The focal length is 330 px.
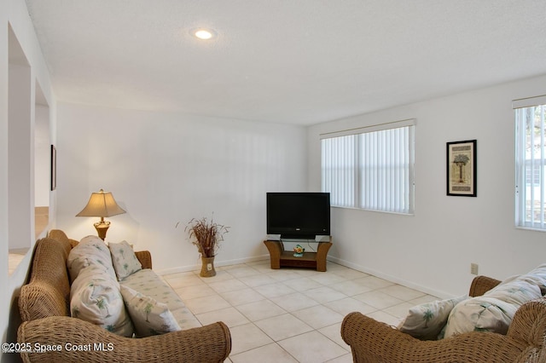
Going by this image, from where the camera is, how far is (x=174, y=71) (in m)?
2.94

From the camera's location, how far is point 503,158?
130 inches

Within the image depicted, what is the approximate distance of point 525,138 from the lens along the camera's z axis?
318 cm

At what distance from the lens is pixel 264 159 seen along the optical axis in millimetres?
5652

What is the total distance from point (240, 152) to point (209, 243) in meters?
1.56

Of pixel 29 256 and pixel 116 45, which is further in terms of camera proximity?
pixel 116 45

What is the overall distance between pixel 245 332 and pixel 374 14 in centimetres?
270

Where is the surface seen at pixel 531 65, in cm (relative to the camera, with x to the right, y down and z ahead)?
(214, -96, 276)

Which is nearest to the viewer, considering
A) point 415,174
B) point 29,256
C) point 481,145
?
point 29,256

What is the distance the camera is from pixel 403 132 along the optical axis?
4340mm

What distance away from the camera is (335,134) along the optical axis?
5.38 metres

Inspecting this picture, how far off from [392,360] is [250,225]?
13.3ft

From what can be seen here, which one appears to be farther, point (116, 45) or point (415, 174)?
point (415, 174)

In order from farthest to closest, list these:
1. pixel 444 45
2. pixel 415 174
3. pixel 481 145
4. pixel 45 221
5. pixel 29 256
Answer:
pixel 415 174 > pixel 481 145 > pixel 45 221 > pixel 444 45 > pixel 29 256

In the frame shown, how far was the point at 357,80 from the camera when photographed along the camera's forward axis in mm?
3213

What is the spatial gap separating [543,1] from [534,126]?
69.0 inches

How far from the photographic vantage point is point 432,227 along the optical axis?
399cm

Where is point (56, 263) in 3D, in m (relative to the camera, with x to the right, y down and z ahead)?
(-1.33, 0.51, 2.06)

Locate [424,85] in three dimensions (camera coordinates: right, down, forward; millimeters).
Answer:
(1538, -975, 3393)

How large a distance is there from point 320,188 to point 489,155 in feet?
9.22

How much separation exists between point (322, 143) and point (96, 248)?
156 inches

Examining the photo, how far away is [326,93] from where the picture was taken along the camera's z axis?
3695mm

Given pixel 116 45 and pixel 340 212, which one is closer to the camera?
pixel 116 45
